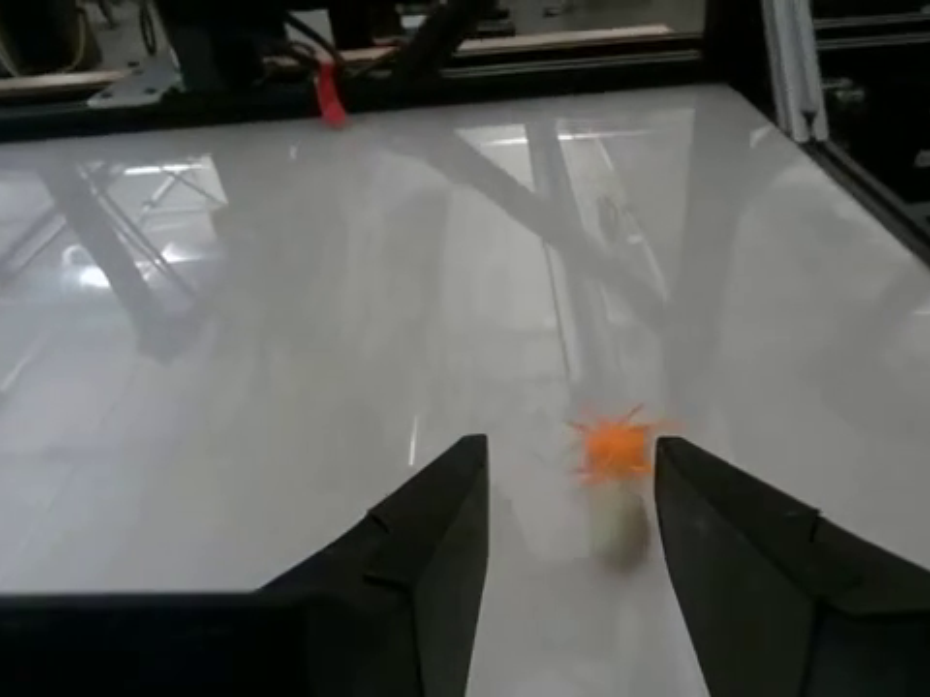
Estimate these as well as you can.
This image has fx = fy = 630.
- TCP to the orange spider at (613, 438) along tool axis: 3.0 in.
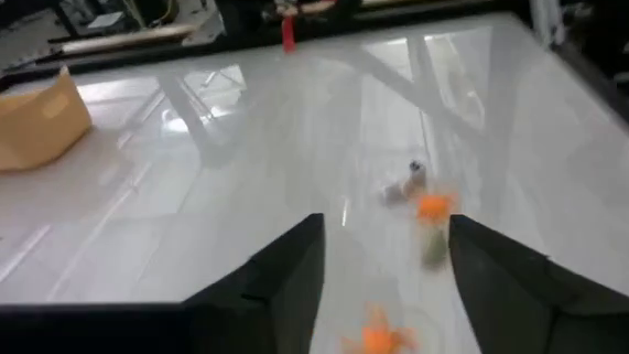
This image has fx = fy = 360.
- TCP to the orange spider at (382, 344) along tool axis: 1.2 in.
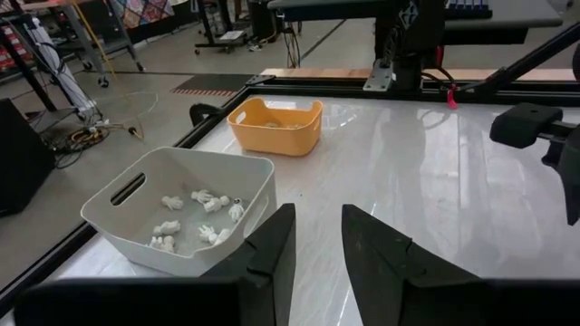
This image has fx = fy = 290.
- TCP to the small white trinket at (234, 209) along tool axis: 9.7 in.
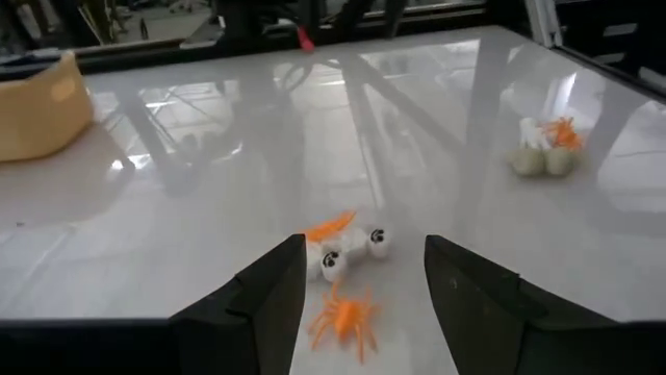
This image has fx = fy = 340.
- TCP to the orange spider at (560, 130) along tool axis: 4.6 in.
